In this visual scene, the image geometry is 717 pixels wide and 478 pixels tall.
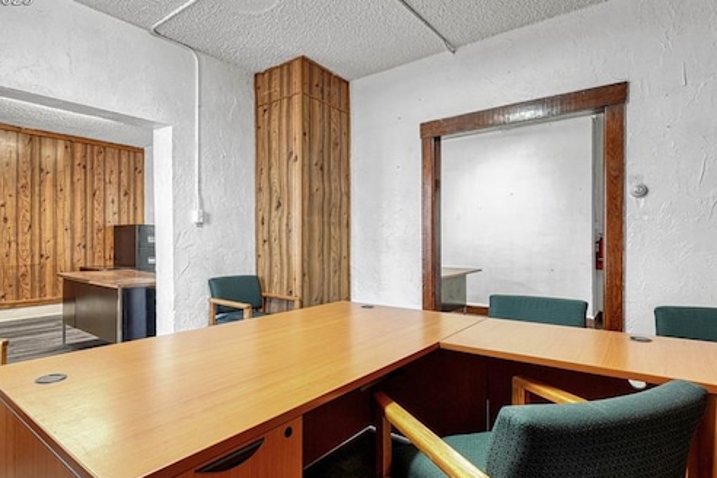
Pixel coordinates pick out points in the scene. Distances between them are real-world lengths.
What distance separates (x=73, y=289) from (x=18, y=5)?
285 centimetres

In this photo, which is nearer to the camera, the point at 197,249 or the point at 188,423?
the point at 188,423

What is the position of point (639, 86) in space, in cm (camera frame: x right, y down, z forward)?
(180, -97, 294)

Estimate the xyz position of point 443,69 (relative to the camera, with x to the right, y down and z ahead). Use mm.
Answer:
(697, -1420, 3687)

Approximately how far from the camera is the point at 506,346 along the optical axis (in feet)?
5.16

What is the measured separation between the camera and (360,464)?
6.68 ft

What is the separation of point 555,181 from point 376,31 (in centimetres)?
363

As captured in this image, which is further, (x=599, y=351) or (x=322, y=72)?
(x=322, y=72)

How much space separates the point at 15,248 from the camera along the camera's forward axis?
533 cm

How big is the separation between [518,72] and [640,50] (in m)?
0.74

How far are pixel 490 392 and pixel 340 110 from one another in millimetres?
3059

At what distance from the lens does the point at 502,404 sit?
73.9 inches

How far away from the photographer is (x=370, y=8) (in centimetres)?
297

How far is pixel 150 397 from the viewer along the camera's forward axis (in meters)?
0.95

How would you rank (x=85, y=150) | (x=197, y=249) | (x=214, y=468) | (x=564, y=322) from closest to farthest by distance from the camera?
(x=214, y=468) → (x=564, y=322) → (x=197, y=249) → (x=85, y=150)

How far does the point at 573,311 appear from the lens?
225 cm

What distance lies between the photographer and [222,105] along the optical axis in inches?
146

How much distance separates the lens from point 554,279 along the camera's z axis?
5.82 metres

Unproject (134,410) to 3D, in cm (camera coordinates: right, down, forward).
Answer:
(-51, 39, 88)

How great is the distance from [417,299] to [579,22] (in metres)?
2.35

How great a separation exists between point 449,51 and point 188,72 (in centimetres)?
217

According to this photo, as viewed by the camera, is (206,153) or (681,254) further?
(206,153)

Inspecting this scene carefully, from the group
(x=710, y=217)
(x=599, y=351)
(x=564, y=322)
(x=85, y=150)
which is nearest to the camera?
(x=599, y=351)
